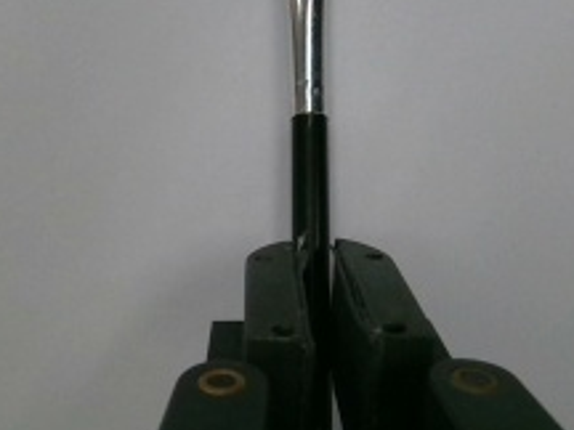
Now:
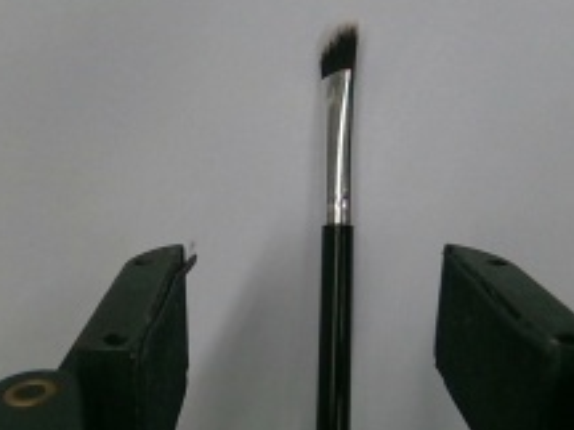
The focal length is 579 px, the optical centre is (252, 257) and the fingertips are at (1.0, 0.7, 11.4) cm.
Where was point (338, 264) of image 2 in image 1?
[311, 158]
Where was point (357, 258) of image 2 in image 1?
[333, 157]
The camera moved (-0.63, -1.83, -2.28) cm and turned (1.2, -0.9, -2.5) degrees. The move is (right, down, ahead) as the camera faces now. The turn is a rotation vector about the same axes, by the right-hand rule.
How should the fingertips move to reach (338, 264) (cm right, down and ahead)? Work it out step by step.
Same point in image 1: (311, 158)
Lens distortion: small
Corrected for the turn = (311, 158) rotated by (-1.2, 0.9, 2.5) degrees = (324, 173)
Parallax in y = 173 - 264 = -91 px
Pixels from centre = 173 - 257 = -84 px
Depth = (focal length · move down - pixels from centre · move ahead) / parallax = (579 · (-1.83) - (-84) · (-2.28)) / (-91) = (-1059.57 - 191.52) / (-91) = -1251.09 / (-91) = 13.7 cm
Right of the camera = (x - centre x) · depth / focal length = (338 - 252) · 13.7 / 579 = 2.0 cm
Down from the camera = (y - centre y) · depth / focal length = (264 - 257) · 13.7 / 579 = 0.2 cm
Offset = (right, down, depth) - fingertips = (2.0, 0.2, 13.7) - (1.0, 0.7, 11.4) = (1.0, -0.5, 2.3) cm
Would the fingertips close on that exact spot? no
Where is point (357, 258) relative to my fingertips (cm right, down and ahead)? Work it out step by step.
Same point in image 1: (333, 157)
Lens distortion: small
Corrected for the turn = (333, 157) rotated by (-1.2, 0.9, 2.5) degrees = (346, 173)
Parallax in y = 173 - 258 = -85 px
Pixels from centre = 173 - 257 = -84 px
Depth = (focal length · move down - pixels from centre · move ahead) / parallax = (579 · (-1.83) - (-84) · (-2.28)) / (-85) = (-1059.57 - 191.52) / (-85) = -1251.09 / (-85) = 14.7 cm
Right of the camera = (x - centre x) · depth / focal length = (357 - 252) · 14.7 / 579 = 2.7 cm
Down from the camera = (y - centre y) · depth / focal length = (258 - 257) · 14.7 / 579 = 0.0 cm
Offset = (right, down, depth) - fingertips = (2.7, 0.0, 14.7) - (1.0, 0.7, 11.4) = (1.7, -0.7, 3.3) cm
Would the fingertips close on that exact spot? no
